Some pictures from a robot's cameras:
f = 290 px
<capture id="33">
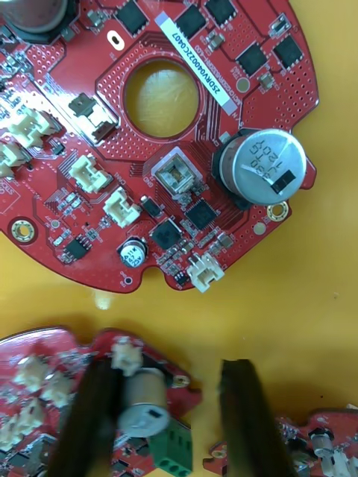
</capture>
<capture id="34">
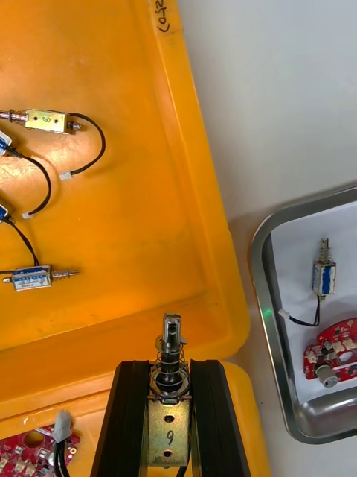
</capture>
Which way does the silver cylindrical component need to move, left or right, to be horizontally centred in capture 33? left
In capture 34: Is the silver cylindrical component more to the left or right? right
